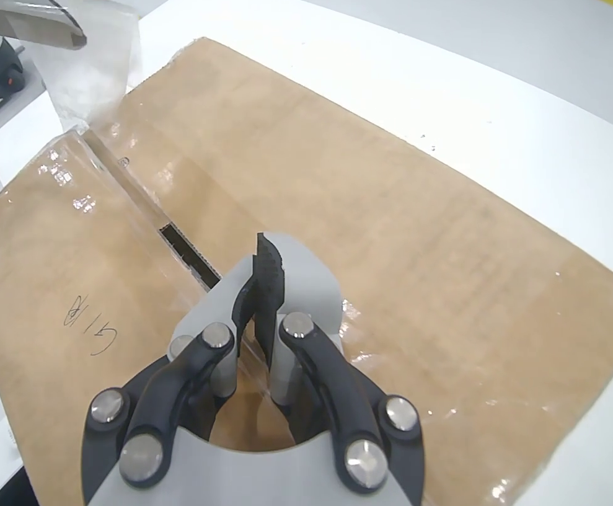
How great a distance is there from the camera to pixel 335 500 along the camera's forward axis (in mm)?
54

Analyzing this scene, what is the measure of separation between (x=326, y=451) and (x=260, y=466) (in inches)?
0.56

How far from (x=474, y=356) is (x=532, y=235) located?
60 millimetres

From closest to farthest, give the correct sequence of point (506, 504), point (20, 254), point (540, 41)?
point (506, 504) < point (20, 254) < point (540, 41)

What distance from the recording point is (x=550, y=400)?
4.38 inches

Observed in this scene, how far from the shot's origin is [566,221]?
31.6cm

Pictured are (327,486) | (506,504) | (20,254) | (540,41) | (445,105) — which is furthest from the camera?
(540,41)

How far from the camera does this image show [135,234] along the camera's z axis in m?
0.15

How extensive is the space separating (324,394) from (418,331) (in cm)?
6.6

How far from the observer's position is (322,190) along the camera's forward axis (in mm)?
155

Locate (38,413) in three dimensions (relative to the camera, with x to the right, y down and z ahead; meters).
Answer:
(-0.122, 0.074, 0.112)

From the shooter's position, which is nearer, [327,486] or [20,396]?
[327,486]

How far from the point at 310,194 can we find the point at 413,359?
0.09 metres

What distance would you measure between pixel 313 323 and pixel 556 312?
3.97 inches

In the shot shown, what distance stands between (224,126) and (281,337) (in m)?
0.15

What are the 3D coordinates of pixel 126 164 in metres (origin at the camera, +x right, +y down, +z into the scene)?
(-0.117, -0.057, 0.178)

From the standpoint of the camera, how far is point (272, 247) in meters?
0.11

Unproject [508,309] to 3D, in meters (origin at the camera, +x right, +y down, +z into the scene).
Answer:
(0.079, 0.023, 0.126)

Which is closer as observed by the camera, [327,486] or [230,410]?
[327,486]

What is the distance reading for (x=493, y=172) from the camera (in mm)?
344

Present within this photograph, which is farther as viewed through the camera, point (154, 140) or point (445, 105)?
point (445, 105)

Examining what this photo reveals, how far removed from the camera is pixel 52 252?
149 millimetres

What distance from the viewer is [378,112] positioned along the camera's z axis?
1.288 feet
